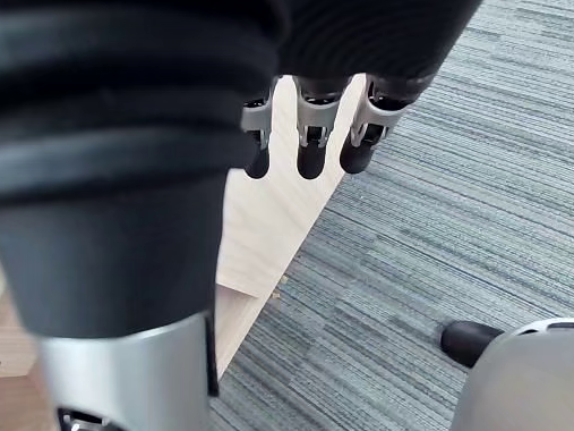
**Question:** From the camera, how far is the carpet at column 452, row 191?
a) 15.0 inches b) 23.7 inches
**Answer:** b

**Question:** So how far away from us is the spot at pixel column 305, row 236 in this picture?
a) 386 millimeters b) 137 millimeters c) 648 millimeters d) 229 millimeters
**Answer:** c

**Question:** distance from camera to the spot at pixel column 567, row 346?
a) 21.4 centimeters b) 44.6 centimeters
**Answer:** a

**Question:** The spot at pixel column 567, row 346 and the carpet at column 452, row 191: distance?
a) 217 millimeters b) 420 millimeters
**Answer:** b

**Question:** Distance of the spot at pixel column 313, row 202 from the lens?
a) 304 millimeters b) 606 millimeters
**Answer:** b

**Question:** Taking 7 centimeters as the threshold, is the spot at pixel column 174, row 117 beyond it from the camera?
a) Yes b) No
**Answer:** b

